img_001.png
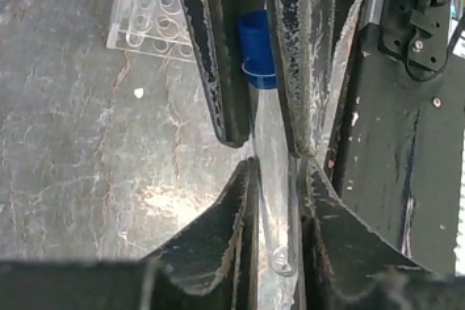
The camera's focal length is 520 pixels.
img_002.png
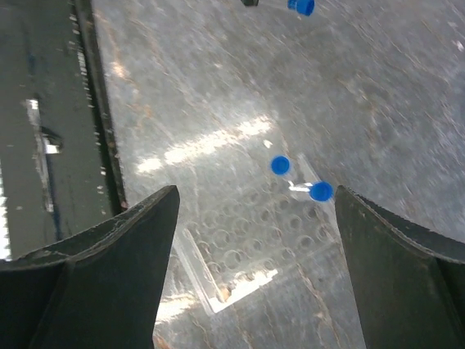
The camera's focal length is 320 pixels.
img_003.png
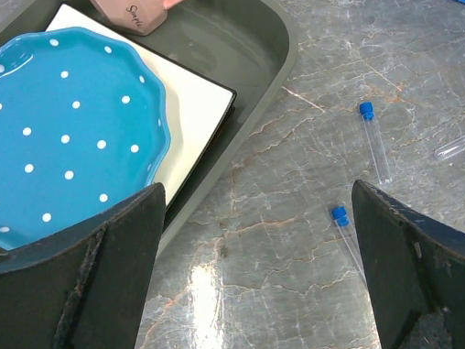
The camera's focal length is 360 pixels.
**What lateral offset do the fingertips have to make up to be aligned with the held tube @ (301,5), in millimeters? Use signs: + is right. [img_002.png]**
34

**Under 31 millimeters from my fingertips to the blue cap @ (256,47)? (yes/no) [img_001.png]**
no

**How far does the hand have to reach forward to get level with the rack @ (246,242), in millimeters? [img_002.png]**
46

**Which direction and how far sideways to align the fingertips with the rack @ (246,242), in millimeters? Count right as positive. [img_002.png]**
-11

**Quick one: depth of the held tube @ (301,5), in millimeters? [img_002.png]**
238

